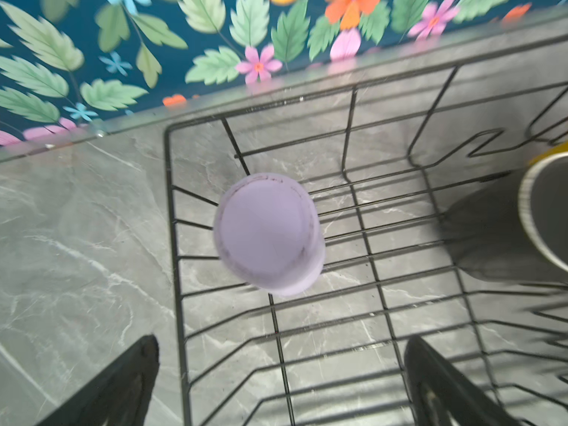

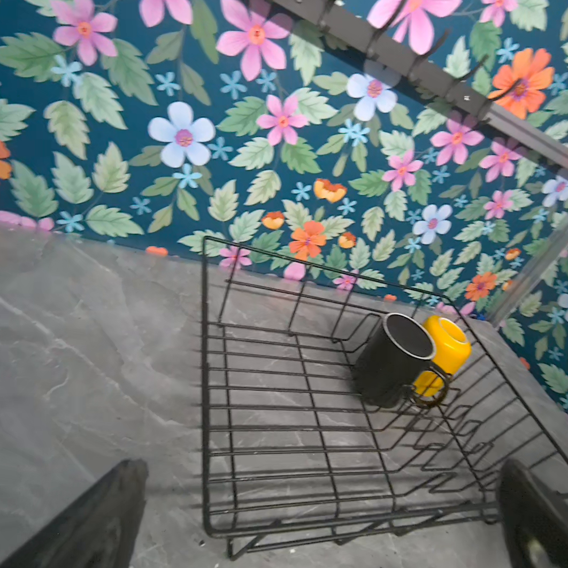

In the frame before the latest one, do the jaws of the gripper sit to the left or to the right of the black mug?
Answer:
left
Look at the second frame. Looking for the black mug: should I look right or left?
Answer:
right
